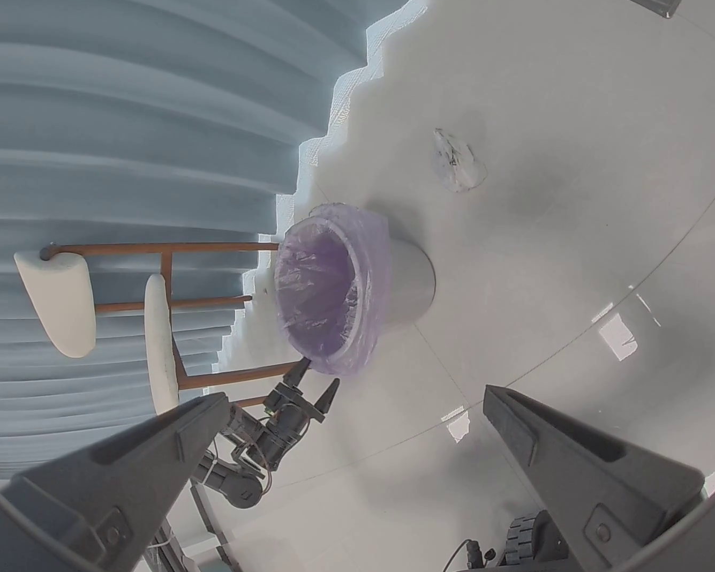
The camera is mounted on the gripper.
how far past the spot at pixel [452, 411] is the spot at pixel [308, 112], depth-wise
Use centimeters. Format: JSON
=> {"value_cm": 13.6}
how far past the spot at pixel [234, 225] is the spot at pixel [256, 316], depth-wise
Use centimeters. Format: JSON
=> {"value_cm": 29.3}
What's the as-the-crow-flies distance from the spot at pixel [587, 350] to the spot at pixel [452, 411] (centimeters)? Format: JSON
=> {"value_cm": 28.9}
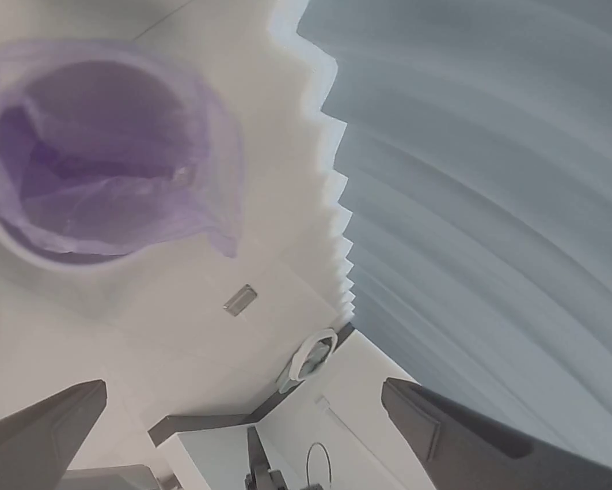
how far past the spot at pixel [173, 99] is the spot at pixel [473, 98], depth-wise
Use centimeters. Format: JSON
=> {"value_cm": 14.7}
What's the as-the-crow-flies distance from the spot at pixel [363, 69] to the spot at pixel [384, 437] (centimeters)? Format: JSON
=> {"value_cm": 209.4}
